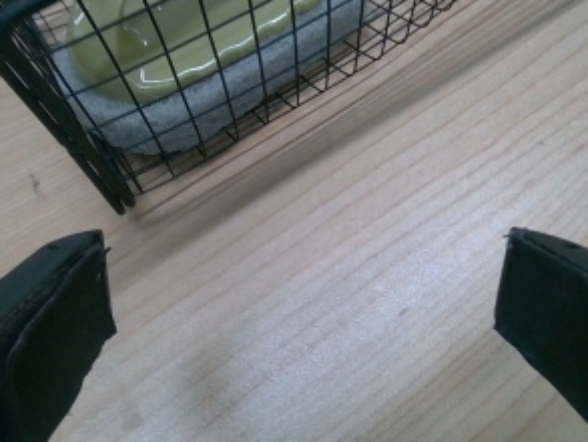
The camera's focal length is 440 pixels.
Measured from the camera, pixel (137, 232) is 15.7 centimeters away.
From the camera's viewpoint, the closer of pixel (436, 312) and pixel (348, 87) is pixel (436, 312).
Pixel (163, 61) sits 14.9 centimeters from the camera.
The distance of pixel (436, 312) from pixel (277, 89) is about 10.2 centimeters.
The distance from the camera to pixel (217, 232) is 15.5 centimeters.
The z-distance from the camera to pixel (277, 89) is 17.5 centimeters.
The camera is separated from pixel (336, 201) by 15.8 centimeters.
